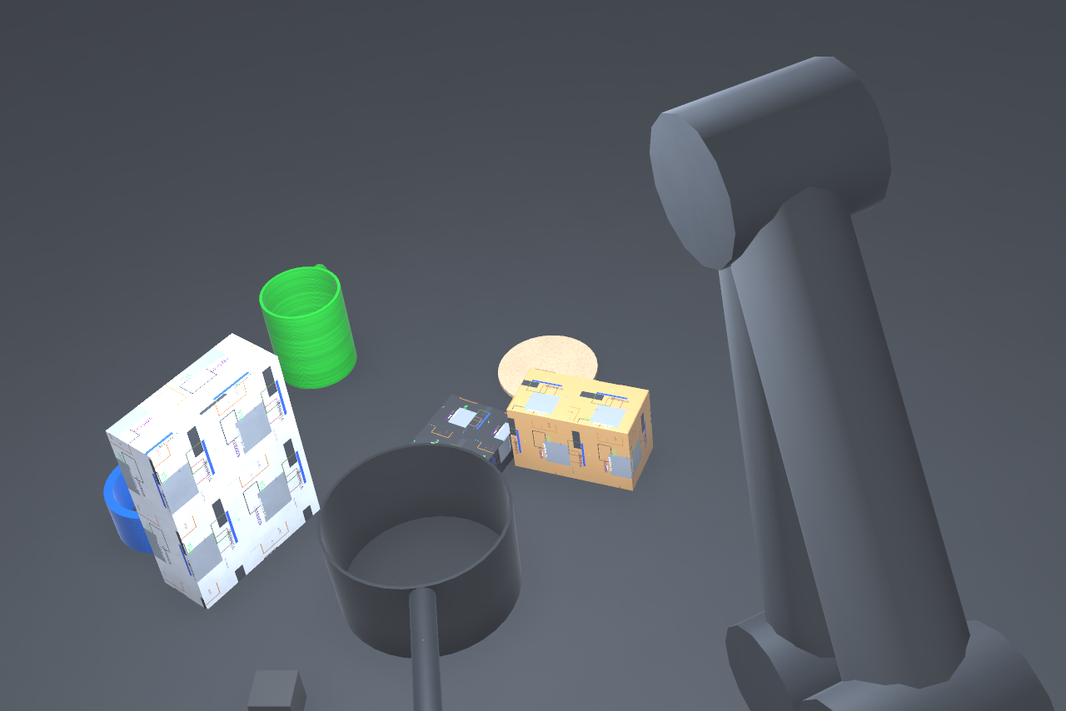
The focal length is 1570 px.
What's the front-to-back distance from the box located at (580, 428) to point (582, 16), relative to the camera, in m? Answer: Approximately 0.71m
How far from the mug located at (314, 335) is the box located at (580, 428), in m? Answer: Approximately 0.31m
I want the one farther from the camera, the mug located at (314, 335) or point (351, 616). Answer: The mug located at (314, 335)
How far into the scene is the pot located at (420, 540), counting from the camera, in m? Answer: Approximately 1.45m
